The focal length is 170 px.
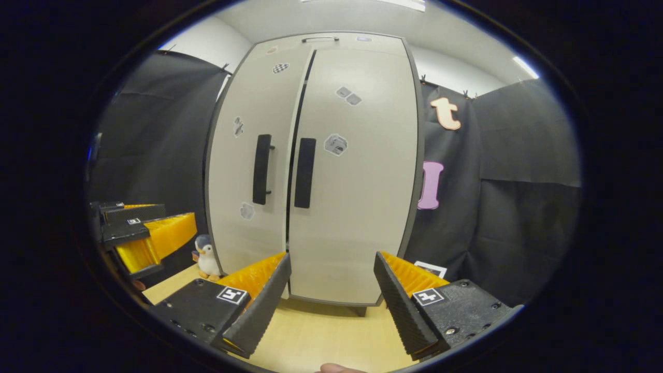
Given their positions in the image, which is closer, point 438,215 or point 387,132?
point 387,132

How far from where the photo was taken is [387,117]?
0.983 feet

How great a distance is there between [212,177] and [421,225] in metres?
1.038

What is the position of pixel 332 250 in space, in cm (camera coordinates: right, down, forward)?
(-0.2, 15.3, 35.1)

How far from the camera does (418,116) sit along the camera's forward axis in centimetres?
29.4

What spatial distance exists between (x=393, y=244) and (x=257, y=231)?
30.9 centimetres

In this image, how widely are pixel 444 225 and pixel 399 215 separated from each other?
781mm

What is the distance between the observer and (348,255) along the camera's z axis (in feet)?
1.153

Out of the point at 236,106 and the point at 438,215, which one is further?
the point at 438,215

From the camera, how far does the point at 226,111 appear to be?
31.8cm

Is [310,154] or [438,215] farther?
[438,215]

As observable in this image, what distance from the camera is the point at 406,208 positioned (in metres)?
0.329

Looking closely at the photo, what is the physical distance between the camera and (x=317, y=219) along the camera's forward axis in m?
0.339

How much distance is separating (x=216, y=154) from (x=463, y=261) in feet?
4.942

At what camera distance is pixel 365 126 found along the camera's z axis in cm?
30.5

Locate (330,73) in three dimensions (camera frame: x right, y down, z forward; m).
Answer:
(-0.006, -0.304, 0.292)

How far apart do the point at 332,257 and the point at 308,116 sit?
35.3 centimetres

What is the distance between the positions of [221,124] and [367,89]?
0.366m

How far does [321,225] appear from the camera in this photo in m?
0.341

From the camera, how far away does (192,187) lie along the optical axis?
63.3 centimetres

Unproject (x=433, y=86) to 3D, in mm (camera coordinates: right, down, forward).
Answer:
(652, -766, 720)
